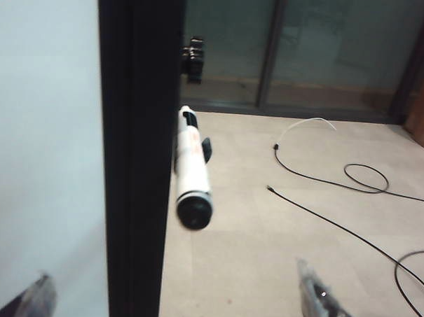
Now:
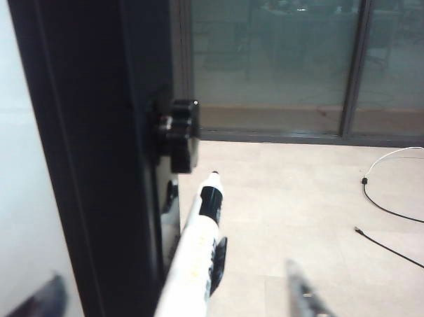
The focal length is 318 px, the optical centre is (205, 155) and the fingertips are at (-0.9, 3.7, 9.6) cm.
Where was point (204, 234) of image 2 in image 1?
[195, 134]
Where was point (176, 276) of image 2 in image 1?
[188, 150]
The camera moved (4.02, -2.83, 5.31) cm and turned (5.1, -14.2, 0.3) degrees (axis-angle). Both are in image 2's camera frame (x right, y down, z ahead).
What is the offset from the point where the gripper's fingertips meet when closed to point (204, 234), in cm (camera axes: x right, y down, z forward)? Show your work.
Match in image 1: (195, 134)
Lens distortion: small
Without the rotation = (195, 134) rotated by (-5.1, 14.2, -0.3) degrees = (275, 162)
Shift in y = 162 - 234 = -72 px
Pixels from centre = 162 - 155 = 7 px
Depth = (focal length · move down - pixels from centre · move ahead) / shift = (318 · (-2.83) - 7 · 5.31) / (-72) = (-899.94 - 37.17) / (-72) = -937.11 / (-72) = 13.0 cm
Right of the camera = (x - centre x) · depth / focal length = (204 - 205) · 13.0 / 318 = 0.0 cm
Down from the camera = (y - centre y) · depth / focal length = (234 - 155) · 13.0 / 318 = 3.2 cm
From the fingertips = (right, down, depth) - fingertips = (0.0, 3.2, 13.0) - (-0.9, 3.7, 9.6) = (0.9, -0.5, 3.4) cm
Would closing now pinch that exact spot? no
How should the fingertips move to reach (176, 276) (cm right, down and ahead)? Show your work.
Match in image 1: (188, 150)
Lens distortion: small
Without the rotation = (188, 150) rotated by (-5.1, 14.2, -0.3) degrees = (268, 179)
Shift in y = 179 - 276 = -97 px
Pixels from centre = 179 - 155 = 24 px
Depth = (focal length · move down - pixels from centre · move ahead) / shift = (318 · (-2.83) - 24 · 5.31) / (-97) = (-899.94 - 127.44) / (-97) = -1027.38 / (-97) = 10.6 cm
Right of the camera = (x - centre x) · depth / focal length = (176 - 205) · 10.6 / 318 = -1.0 cm
Down from the camera = (y - centre y) · depth / focal length = (276 - 155) · 10.6 / 318 = 4.0 cm
From the fingertips = (right, down, depth) - fingertips = (-1.0, 4.0, 10.6) - (-0.9, 3.7, 9.6) = (-0.1, 0.3, 1.0) cm
Would closing now pinch that exact spot? maybe
